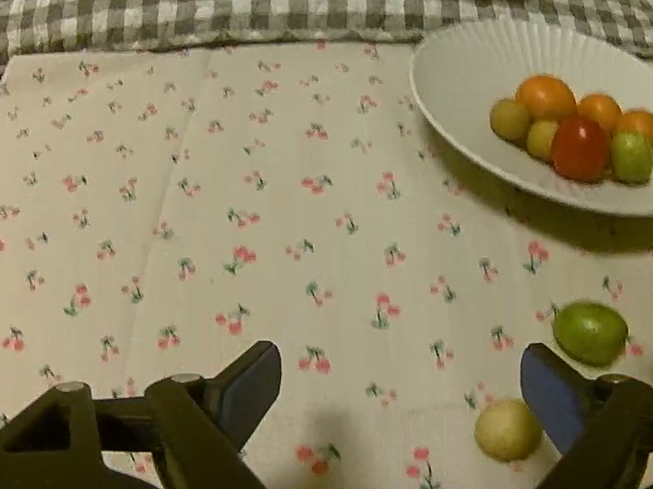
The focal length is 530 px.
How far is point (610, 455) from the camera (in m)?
0.072
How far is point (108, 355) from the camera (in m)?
0.211
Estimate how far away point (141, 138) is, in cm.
31.3
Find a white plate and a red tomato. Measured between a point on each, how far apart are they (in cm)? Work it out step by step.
White plate: pixel (465, 65), depth ≈ 35.7 cm
Red tomato: pixel (580, 148), depth ≈ 28.2 cm
Gap across the image ≈ 8.8 cm
Depth gap = 35.7 − 28.2 = 7.5 cm
Distance = √(gap across the image² + depth gap²) = √(8.8² + 7.5²) = 11.6 cm
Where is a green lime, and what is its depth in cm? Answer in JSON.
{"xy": [592, 332], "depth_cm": 22.3}
